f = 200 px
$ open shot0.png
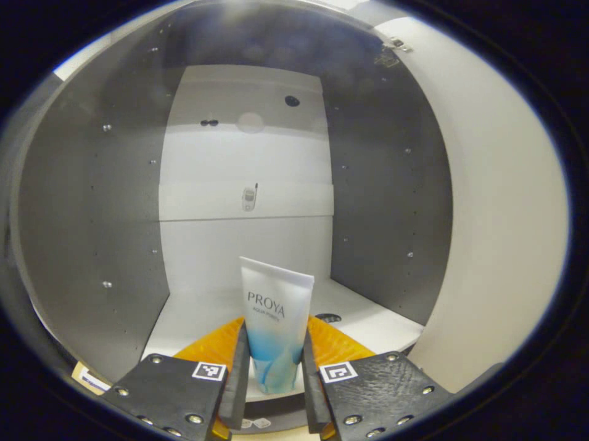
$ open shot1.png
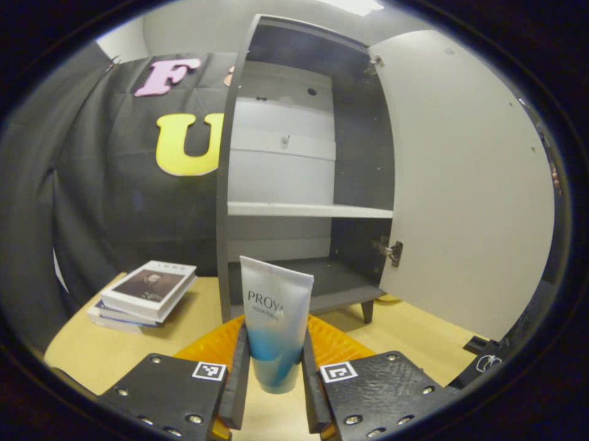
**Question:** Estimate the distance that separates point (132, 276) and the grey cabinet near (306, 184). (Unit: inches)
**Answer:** 24.8

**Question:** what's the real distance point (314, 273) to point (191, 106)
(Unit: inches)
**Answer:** 35.5

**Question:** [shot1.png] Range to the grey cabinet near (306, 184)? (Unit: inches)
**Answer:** 25.2

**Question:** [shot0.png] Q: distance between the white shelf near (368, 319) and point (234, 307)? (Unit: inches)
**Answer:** 9.0

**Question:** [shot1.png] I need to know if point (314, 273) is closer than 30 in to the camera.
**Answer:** yep

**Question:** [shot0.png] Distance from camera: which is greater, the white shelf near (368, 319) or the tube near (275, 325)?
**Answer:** white shelf

